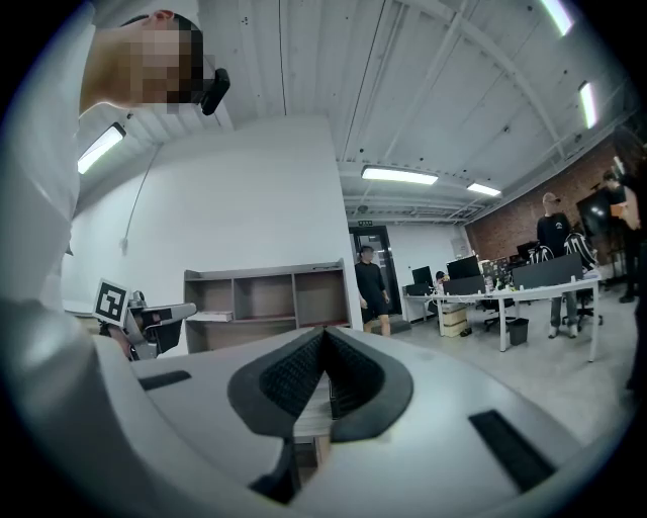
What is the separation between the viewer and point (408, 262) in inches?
153.07

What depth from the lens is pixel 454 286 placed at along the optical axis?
2.033 m

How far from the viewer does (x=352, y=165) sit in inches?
82.28

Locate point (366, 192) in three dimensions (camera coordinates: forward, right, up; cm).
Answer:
(249.4, 67.8, 102.0)

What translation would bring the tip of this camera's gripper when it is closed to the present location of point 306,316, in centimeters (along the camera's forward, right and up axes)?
(70.5, -10.6, -30.6)

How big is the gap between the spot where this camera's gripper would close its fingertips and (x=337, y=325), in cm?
68.0

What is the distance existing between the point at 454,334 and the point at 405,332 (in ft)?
3.549

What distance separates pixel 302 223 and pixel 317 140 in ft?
2.770

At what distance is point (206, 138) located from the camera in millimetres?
1116

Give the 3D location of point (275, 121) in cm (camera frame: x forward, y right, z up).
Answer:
(122.4, -52.1, 131.3)

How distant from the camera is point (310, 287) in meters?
0.852

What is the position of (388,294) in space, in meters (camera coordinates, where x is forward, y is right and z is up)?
(3.675, 1.575, -1.099)

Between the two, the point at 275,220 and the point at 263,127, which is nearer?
the point at 275,220

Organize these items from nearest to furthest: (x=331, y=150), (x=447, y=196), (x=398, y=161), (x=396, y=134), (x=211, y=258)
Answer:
1. (x=211, y=258)
2. (x=331, y=150)
3. (x=396, y=134)
4. (x=398, y=161)
5. (x=447, y=196)

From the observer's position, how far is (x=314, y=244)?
36.44 inches

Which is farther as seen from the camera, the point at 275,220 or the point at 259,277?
the point at 275,220

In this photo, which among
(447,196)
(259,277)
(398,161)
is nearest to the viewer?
(259,277)

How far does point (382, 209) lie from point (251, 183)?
10.978 feet

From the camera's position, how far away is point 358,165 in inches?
82.74

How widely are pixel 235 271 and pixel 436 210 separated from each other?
476.7 centimetres

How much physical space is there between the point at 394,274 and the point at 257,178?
12.397 feet

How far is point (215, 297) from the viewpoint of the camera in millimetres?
778

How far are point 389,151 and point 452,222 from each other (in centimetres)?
431.8

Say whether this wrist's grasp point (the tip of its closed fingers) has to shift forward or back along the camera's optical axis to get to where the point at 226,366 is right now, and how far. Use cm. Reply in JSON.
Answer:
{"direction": "back", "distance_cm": 5.4}

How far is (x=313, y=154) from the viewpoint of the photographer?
1.125m

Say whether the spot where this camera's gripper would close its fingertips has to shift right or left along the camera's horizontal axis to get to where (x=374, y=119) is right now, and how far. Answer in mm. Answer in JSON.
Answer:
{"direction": "right", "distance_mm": 563}

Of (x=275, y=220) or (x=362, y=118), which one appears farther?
(x=362, y=118)
